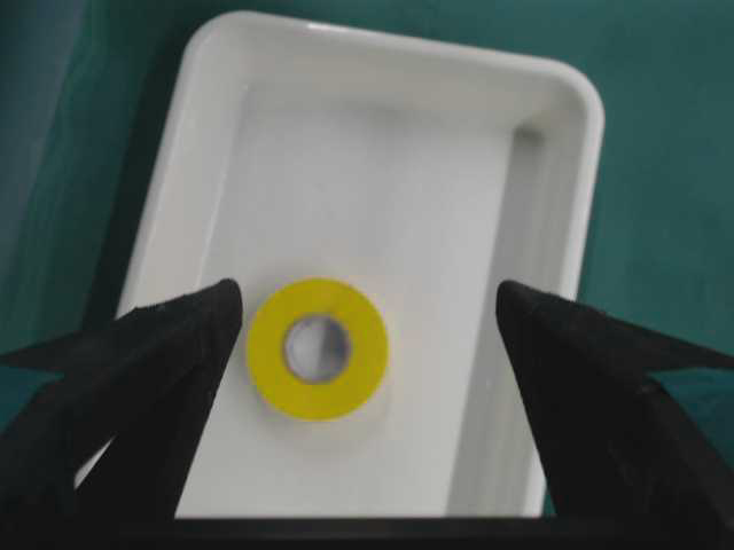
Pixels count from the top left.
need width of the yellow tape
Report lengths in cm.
7.5 cm.
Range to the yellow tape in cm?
38.9 cm.
